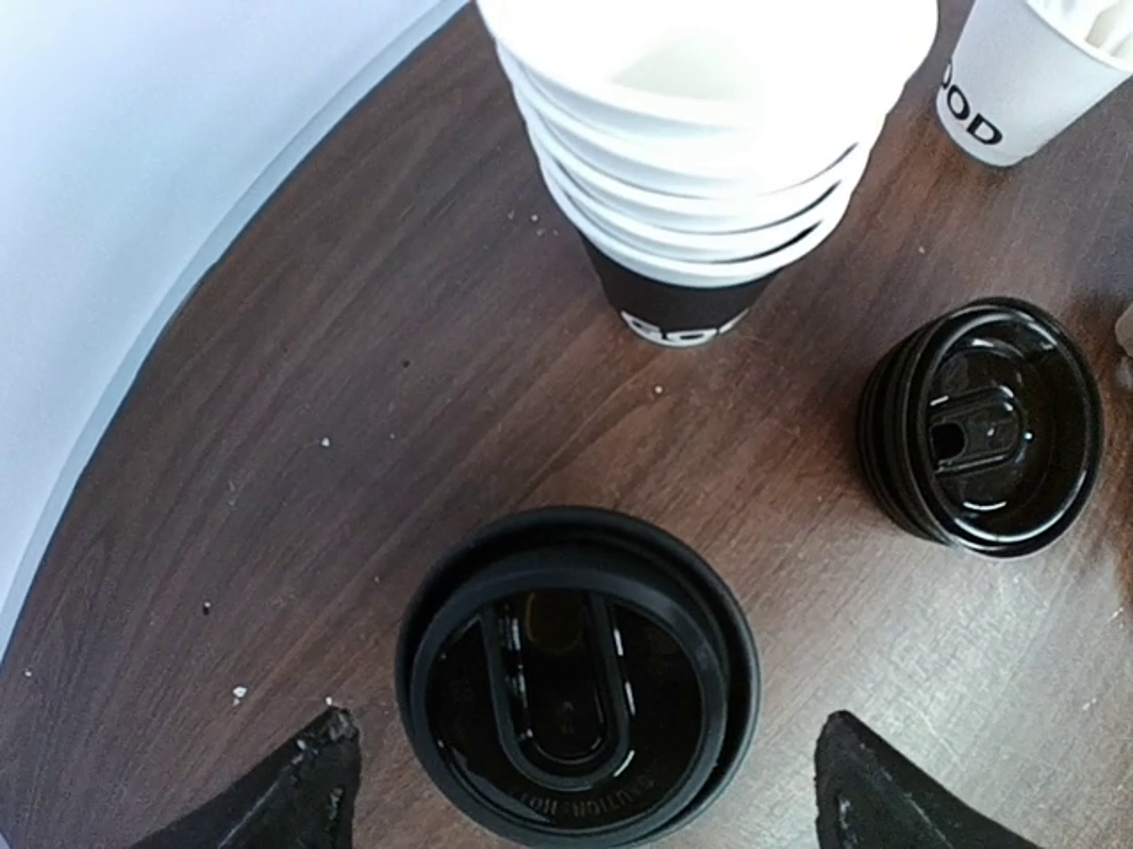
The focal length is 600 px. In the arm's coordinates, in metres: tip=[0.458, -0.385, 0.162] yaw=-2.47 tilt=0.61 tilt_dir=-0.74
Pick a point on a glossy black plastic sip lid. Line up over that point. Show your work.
Glossy black plastic sip lid: pixel (579, 667)
Spot straight below the gripper: (602, 710)
Error right in the image ~ -0.004 m
Error up in the image ~ 0.010 m
Image right, in the arm's axes = (cos(yaw), sin(yaw)) = (cos(-2.47), sin(-2.47)) = (-0.783, -0.622)
Image up, in the arm's axes = (-sin(yaw), cos(yaw)) = (0.622, -0.783)
Move = error right * image right + error up * image up = -0.004 * (-0.783, -0.622) + 0.010 * (0.622, -0.783) = (0.009, -0.005) m
Goal = tip + move = (0.458, -0.385) + (0.009, -0.005) = (0.467, -0.390) m
Distance to move = sqrt(0.009**2 + (-0.005)**2) = 0.010 m
Already lined up (within 0.02 m)? 0.010 < 0.02, so yes
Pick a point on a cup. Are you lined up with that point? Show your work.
Cup: pixel (1020, 78)
Spot straight below the gripper: (602, 710)
Error right in the image ~ 0.187 m
Error up in the image ~ 0.228 m
Image right, in the arm's axes = (cos(yaw), sin(yaw)) = (cos(-2.47), sin(-2.47)) = (-0.783, -0.622)
Image up, in the arm's axes = (-sin(yaw), cos(yaw)) = (0.622, -0.783)
Move = error right * image right + error up * image up = 0.187 * (-0.783, -0.622) + 0.228 * (0.622, -0.783) = (-0.005, -0.295) m
Goal = tip + move = (0.458, -0.385) + (-0.005, -0.295) = (0.453, -0.680) m
Distance to move = sqrt((-0.005)**2 + (-0.295)**2) = 0.295 m
Lined up (within 0.02 m)? 0.295 >= 0.02, so no
